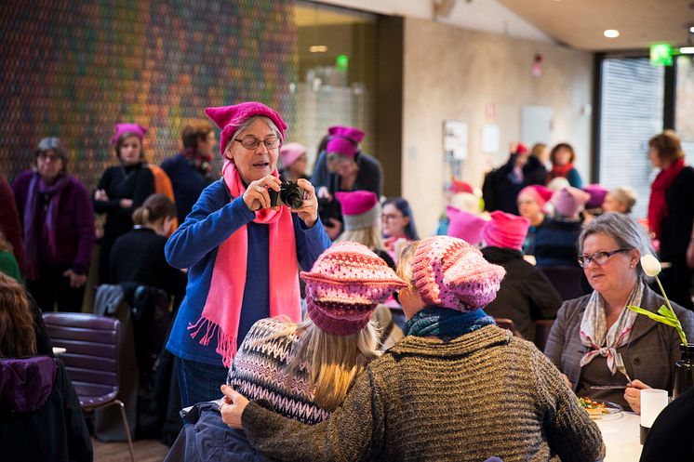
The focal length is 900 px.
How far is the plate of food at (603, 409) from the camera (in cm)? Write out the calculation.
Edge pixels: (579, 403), (622, 412)
Actual size ≈ 13.9 cm
Size in the image = √((622 - 579)² + (412 - 403)²) = 44 px
Distance from the camera = focal length · actual size / size in the image = 900 · 13.9 / 44 = 284.3 cm
